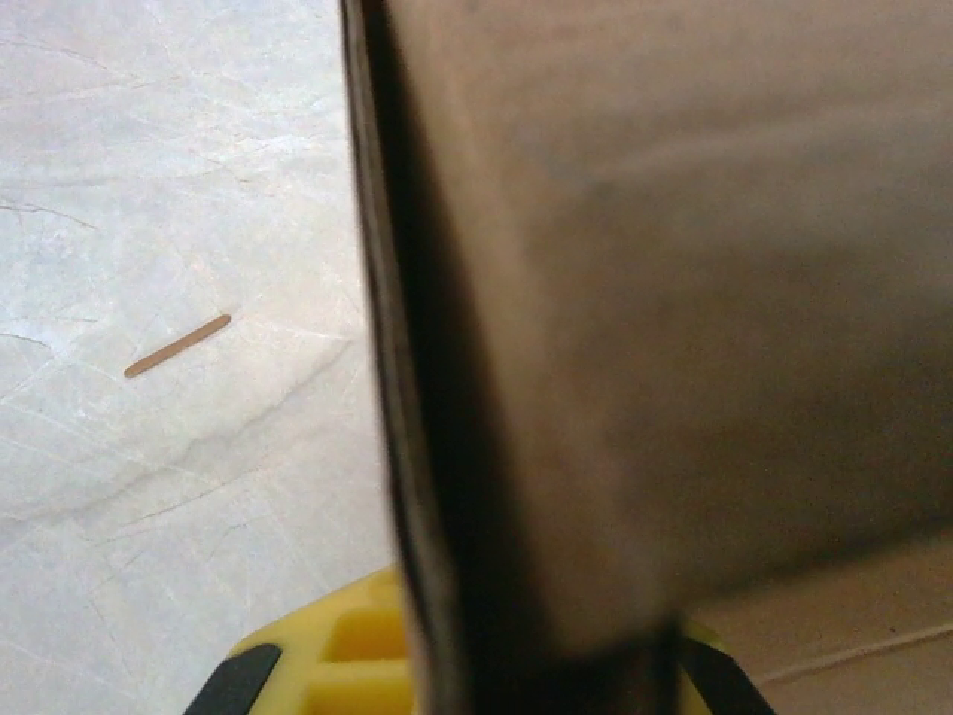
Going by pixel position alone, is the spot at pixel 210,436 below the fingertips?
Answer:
No.
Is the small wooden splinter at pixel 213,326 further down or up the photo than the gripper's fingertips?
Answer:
Up.
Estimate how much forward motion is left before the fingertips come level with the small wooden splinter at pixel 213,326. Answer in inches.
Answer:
5.0 inches.
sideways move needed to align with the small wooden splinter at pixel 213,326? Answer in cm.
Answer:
Left 9.2 centimetres.
